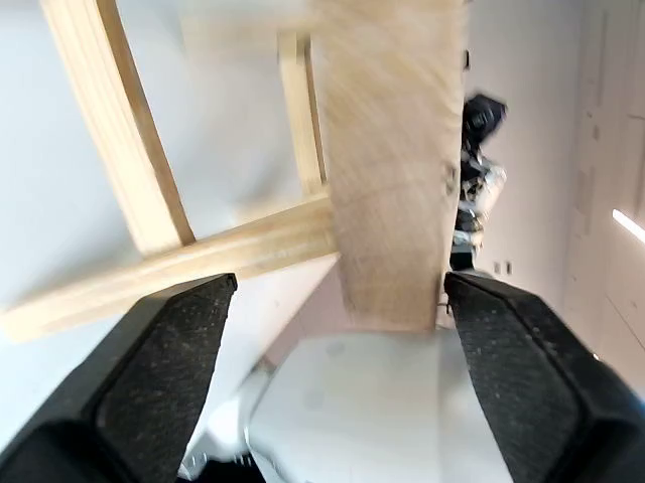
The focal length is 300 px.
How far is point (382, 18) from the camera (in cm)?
7.0
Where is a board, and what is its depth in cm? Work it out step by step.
Pixel: (387, 181)
Opposite edges: (329, 165), (458, 165)
Span in pixels = 458 − 329 = 129 px
Physical span ≈ 3.4 cm
Depth = focal length × physical span / span in pixels = 300 × 3.4 / 129 = 7.9 cm
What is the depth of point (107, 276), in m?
0.144
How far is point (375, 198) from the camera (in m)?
0.085
